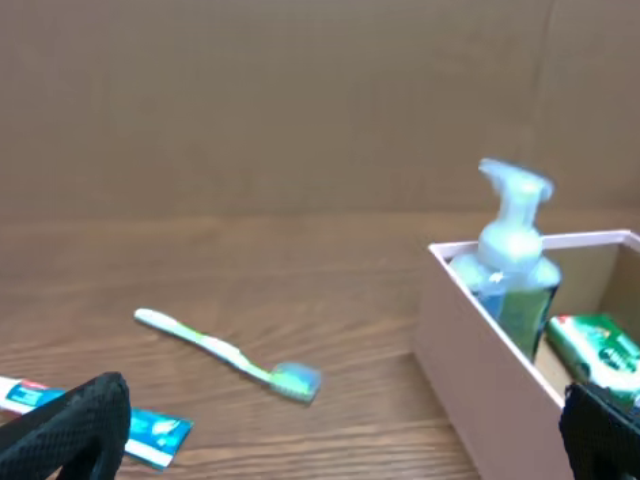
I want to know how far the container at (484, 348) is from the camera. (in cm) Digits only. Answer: 26.0
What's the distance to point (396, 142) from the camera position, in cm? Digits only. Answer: 59.8
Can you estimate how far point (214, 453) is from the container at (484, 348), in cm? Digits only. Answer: 18.5
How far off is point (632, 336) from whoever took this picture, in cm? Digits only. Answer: 36.2
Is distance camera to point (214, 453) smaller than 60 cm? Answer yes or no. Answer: Yes
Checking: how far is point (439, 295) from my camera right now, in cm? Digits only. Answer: 31.7
